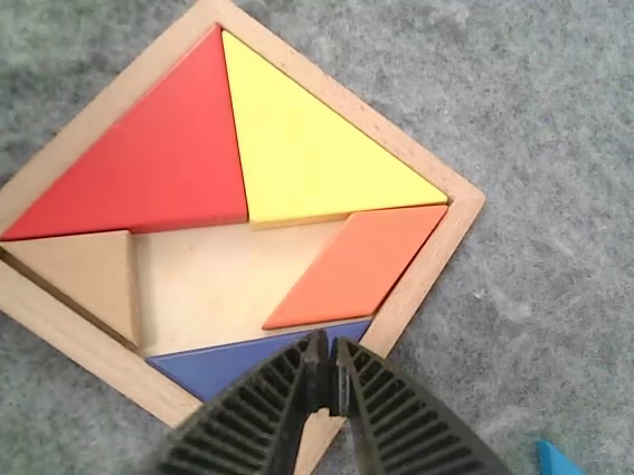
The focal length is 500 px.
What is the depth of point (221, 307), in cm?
15.9
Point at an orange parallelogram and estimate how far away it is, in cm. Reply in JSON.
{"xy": [352, 267], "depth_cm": 16.5}
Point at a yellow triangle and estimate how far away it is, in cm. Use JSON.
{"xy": [303, 146], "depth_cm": 17.0}
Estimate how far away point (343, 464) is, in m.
0.16
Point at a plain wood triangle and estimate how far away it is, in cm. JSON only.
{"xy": [84, 274], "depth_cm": 14.6}
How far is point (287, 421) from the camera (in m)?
0.10
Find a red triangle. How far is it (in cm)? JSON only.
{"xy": [147, 157], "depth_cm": 15.7}
